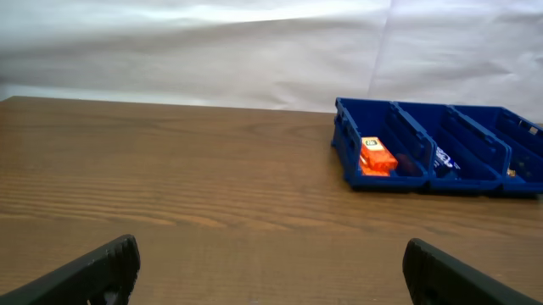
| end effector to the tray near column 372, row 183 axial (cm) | 25 |
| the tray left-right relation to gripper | right |
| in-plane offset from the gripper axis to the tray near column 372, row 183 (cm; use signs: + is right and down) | (13, 13) |
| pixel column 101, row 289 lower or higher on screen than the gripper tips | lower |
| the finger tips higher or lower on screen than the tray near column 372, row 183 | lower |
